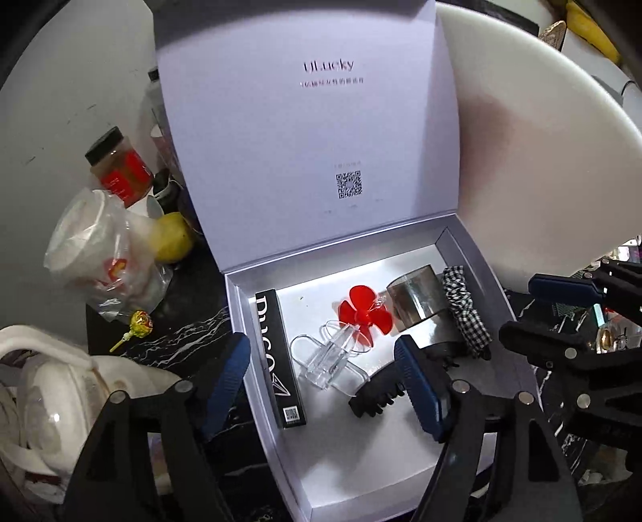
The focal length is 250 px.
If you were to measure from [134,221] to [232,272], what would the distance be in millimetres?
114

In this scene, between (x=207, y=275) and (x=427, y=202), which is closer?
(x=427, y=202)

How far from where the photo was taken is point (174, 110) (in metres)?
0.11

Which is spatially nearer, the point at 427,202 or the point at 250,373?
the point at 250,373

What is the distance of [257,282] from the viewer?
21.1 cm

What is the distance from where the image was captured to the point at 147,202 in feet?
0.79

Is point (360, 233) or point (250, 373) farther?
point (360, 233)

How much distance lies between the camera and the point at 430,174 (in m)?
0.18

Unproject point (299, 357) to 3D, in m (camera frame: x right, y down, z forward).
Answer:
(-0.019, 0.077, 0.210)

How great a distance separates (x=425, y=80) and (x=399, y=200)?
107mm

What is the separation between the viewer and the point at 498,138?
139 mm

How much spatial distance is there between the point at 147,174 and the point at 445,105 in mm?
360

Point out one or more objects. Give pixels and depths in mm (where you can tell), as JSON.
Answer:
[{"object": "clear plastic clip", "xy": [327, 357]}, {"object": "white cardboard box", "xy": [361, 454], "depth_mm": 170}]

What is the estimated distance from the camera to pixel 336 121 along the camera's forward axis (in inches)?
5.70

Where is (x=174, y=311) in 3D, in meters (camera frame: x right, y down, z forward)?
(-0.159, 0.044, 0.234)

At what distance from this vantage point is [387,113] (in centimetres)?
14.8

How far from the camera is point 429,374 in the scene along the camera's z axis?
8.0 cm

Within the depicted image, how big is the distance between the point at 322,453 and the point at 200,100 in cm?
28.3
